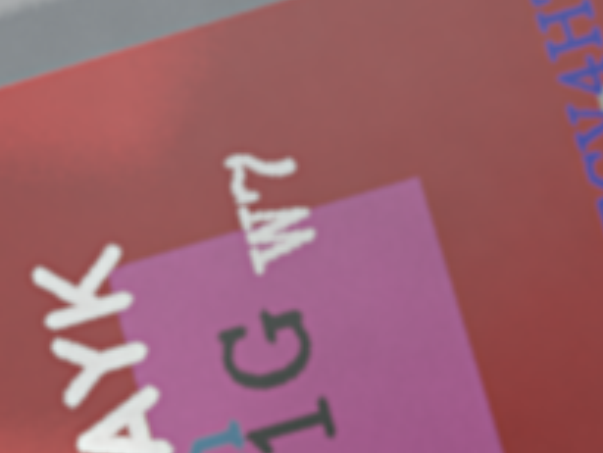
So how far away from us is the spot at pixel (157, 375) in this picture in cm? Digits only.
10.8
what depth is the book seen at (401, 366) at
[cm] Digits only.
10.6
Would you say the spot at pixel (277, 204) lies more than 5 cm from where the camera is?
Yes.
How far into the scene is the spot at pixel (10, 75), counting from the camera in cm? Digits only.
15.1
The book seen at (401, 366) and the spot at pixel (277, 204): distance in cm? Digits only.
1.9
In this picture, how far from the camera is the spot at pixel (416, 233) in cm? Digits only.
10.7
